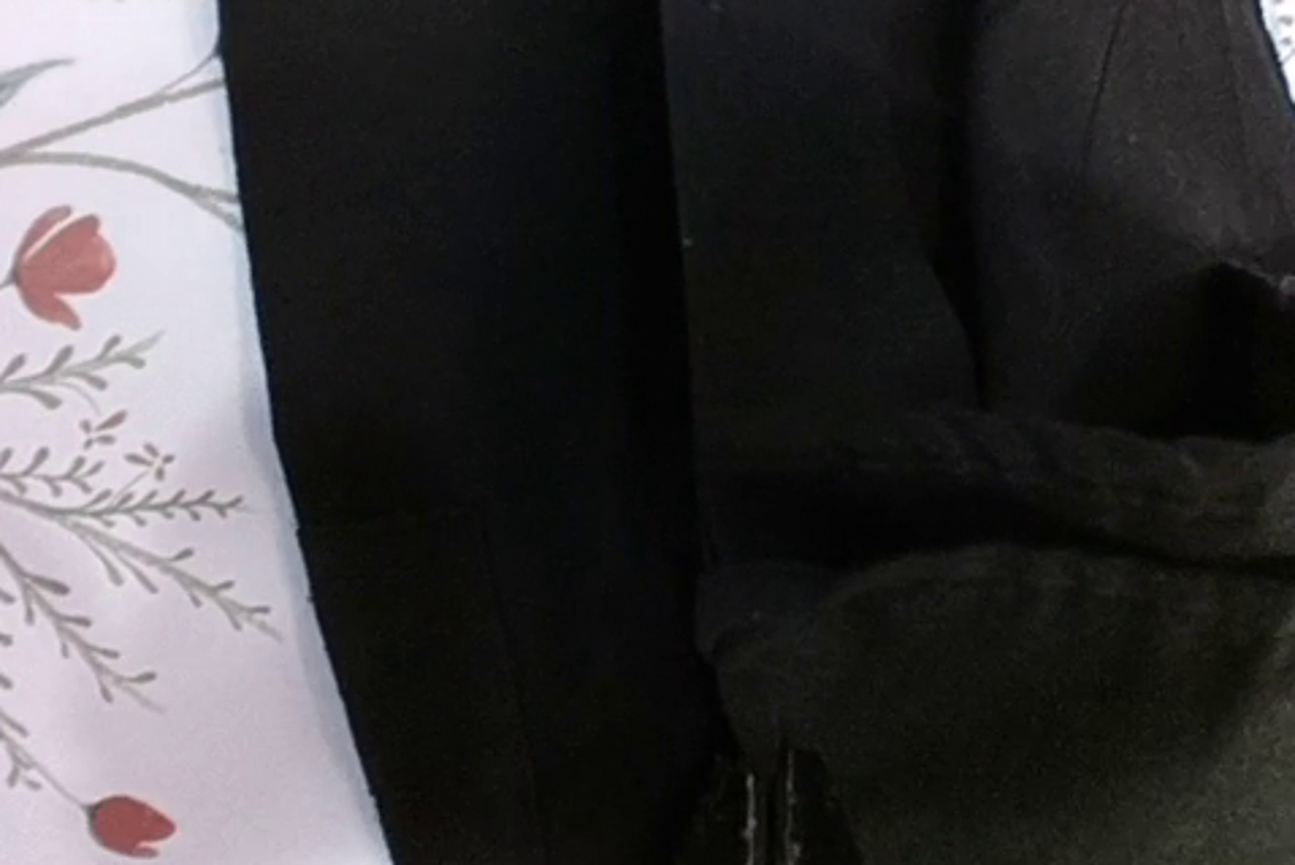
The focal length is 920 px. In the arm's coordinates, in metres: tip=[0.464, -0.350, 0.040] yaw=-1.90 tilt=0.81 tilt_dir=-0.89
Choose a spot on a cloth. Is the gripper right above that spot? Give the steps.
Cloth: pixel (765, 123)
Where the gripper would land: (664, 734)
Error right in the picture ≈ 0.016 m
Error up in the picture ≈ 0.093 m
Picture right, in the arm's axes = (cos(yaw), sin(yaw)) = (cos(-1.90), sin(-1.90)) = (-0.323, -0.946)
Picture up, in the arm's axes = (-sin(yaw), cos(yaw)) = (0.946, -0.323)
Move = error right * picture right + error up * picture up = 0.016 * (-0.323, -0.946) + 0.093 * (0.946, -0.323) = (0.083, -0.045) m
Target = tip + move = (0.464, -0.350) + (0.083, -0.045) = (0.547, -0.395) m
Length of the move = sqrt(0.083^2 + (-0.045)^2) = 0.094 m
Lined up (within 0.02 m)? 0.094 >= 0.02, so no
